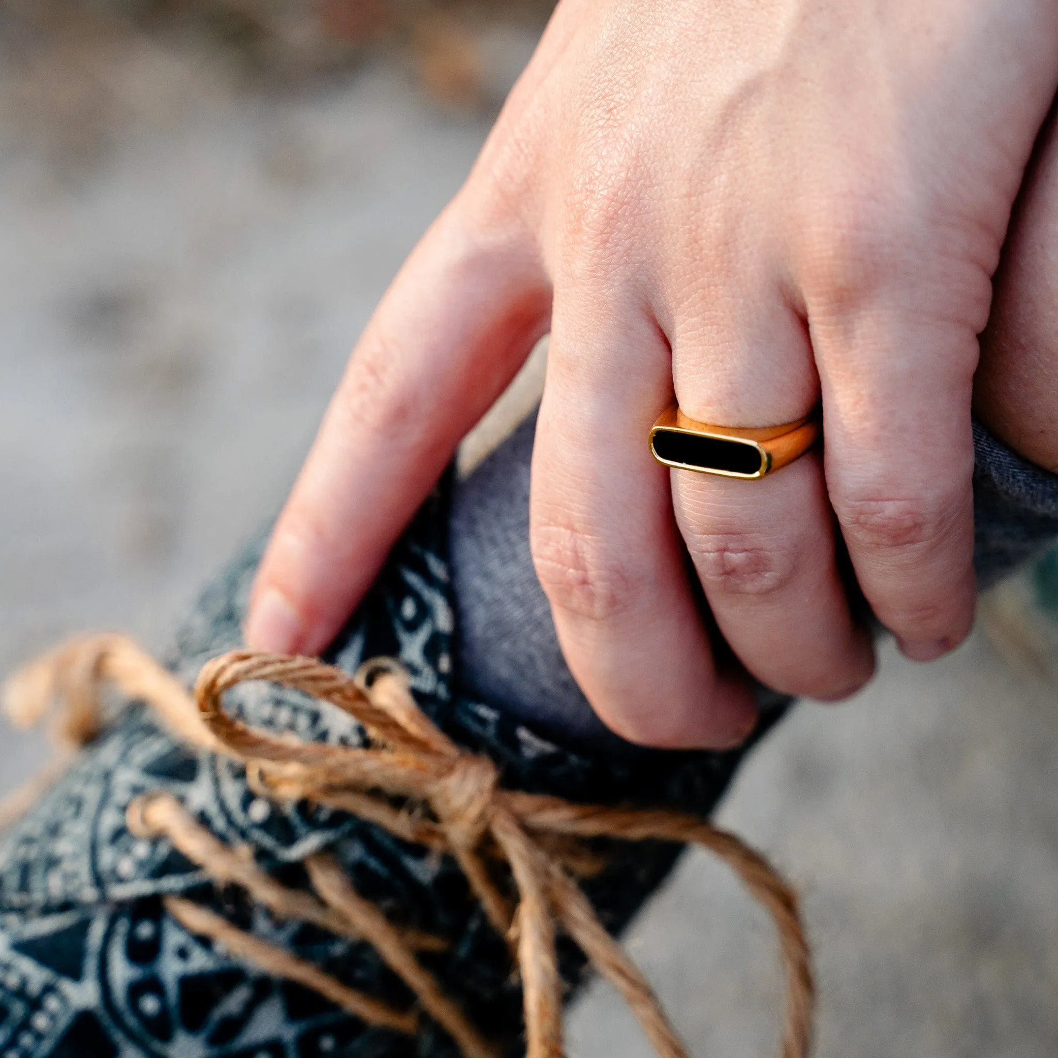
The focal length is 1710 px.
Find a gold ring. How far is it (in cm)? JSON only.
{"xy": [729, 445], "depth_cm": 21.1}
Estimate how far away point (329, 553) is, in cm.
26.7
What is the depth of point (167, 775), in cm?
27.8
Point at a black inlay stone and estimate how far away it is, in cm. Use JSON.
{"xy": [707, 452], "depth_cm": 21.4}
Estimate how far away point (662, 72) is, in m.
0.21
